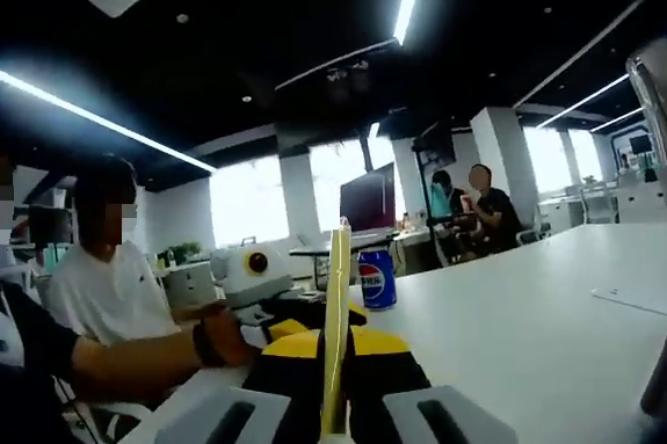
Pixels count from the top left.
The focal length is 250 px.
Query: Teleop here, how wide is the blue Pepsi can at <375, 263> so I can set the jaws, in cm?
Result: Around 6 centimetres, I'd say.
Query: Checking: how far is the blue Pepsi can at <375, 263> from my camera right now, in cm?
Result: Close to 42 centimetres.
